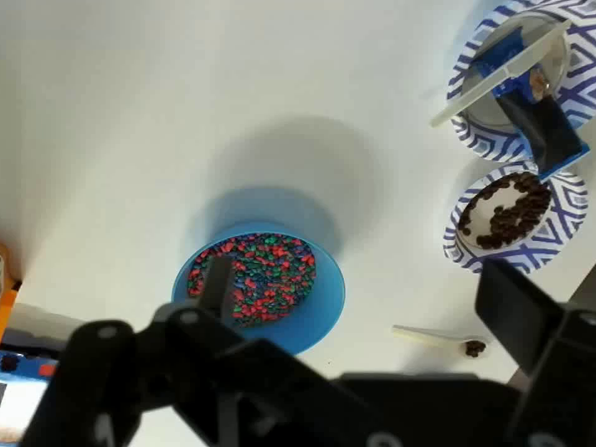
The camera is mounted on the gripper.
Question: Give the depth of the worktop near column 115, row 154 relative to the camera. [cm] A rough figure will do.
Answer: Roughly 42 cm.

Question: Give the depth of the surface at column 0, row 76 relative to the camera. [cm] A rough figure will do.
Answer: Roughly 37 cm.

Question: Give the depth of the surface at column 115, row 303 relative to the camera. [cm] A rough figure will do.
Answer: Roughly 52 cm.

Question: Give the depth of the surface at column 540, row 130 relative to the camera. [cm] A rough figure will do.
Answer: Roughly 42 cm.

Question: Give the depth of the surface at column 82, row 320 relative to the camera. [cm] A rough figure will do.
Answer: Roughly 52 cm.

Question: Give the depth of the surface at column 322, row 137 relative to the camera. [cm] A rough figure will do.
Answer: Roughly 44 cm.

